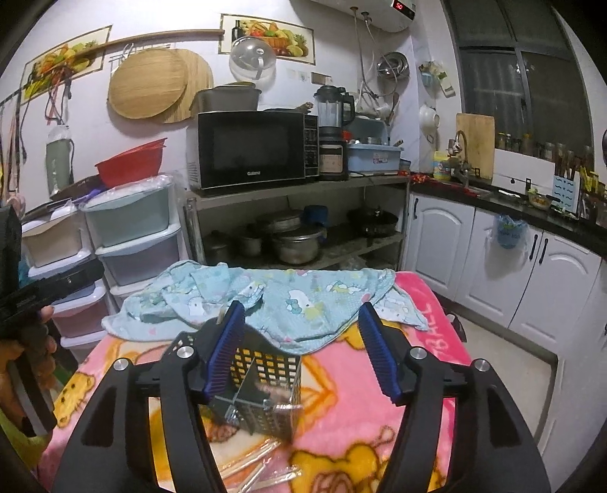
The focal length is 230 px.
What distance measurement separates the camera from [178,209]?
2.387 feet

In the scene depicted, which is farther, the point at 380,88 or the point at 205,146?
the point at 380,88

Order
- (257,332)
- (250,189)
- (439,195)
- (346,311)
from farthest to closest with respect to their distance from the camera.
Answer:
(439,195)
(250,189)
(346,311)
(257,332)

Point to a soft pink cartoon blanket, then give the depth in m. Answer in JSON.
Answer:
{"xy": [341, 379], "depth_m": 0.334}

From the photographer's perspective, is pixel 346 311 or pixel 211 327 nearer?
pixel 211 327

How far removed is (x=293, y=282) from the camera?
60.8cm

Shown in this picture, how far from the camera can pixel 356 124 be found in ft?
3.679

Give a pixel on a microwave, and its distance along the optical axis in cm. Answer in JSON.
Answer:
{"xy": [252, 150], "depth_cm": 71.9}

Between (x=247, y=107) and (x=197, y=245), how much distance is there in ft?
1.642

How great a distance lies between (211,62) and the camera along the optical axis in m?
0.789

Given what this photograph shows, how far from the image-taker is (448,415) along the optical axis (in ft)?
0.731

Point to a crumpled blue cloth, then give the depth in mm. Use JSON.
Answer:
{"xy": [288, 296], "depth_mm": 507}

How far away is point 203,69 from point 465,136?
1.678 meters

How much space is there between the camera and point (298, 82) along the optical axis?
106.0 centimetres

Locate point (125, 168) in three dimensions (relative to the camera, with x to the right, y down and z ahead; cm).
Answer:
(-55.3, -25.4, 54.5)

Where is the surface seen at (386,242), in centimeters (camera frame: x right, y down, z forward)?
(48.3, -3.4, 126.0)

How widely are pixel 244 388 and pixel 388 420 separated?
0.205 m

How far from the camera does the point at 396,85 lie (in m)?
1.214

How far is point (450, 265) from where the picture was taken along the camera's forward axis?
1.144 m

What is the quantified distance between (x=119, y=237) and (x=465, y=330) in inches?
65.76
